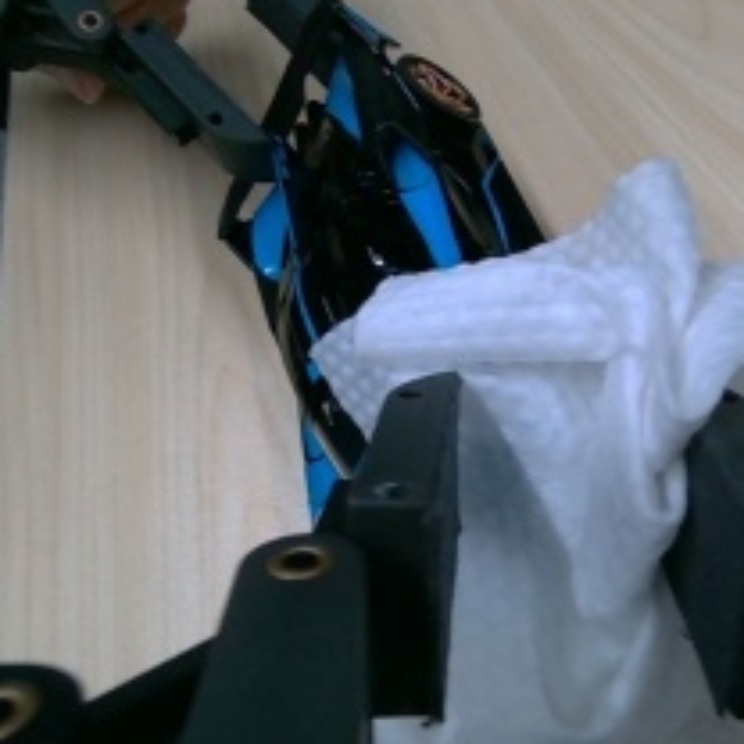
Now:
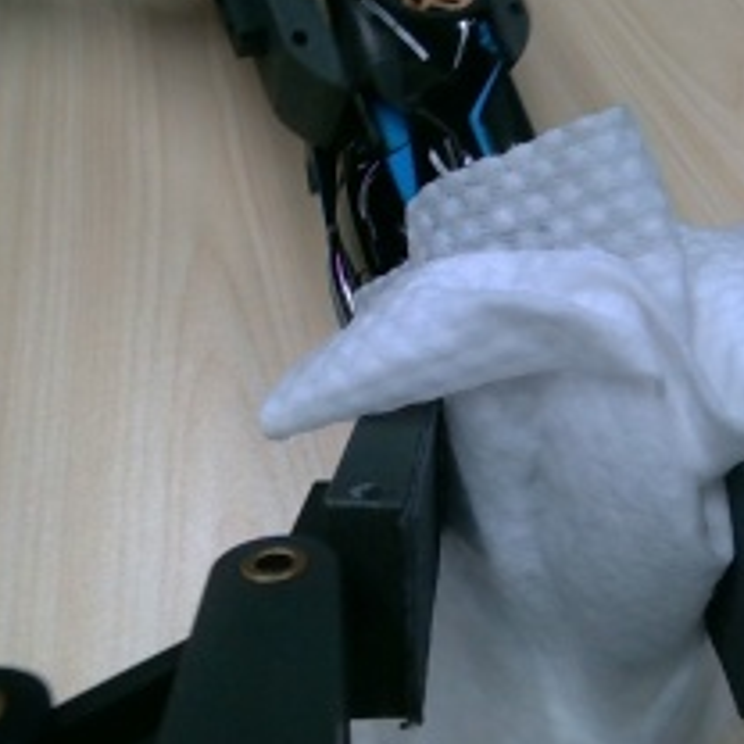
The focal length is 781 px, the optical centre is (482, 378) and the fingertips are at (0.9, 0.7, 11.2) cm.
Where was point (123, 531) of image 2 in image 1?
[165, 534]
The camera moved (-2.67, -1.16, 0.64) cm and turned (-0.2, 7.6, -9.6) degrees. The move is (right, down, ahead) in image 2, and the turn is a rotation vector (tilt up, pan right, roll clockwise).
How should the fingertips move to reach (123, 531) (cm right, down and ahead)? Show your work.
Match in image 1: (165, 534)
Lens distortion: small
Corrected for the turn = (165, 534) rotated by (0.2, -7.6, 9.6) degrees = (14, 474)
Parallax in x = 14 - 123 = -109 px
Pixels from centre = 14 - 482 = -468 px
Depth = (focal length * move right - pixels from centre * move ahead) / parallax = (781 * (-2.67) - (-468) * 0.64) / (-109) = (-2085.27 - (-299.52)) / (-109) = -1785.75 / (-109) = 16.4 cm
Right of the camera = (x - centre x) * depth / focal length = (123 - 482) * 16.4 / 781 = -7.5 cm
Down from the camera = (y - centre y) * depth / focal length = (531 - 378) * 16.4 / 781 = 3.2 cm
From the fingertips = (right, down, depth) - fingertips = (-7.5, 3.2, 16.4) - (0.9, 0.7, 11.2) = (-8.4, 2.5, 5.2) cm
Between the fingers? no
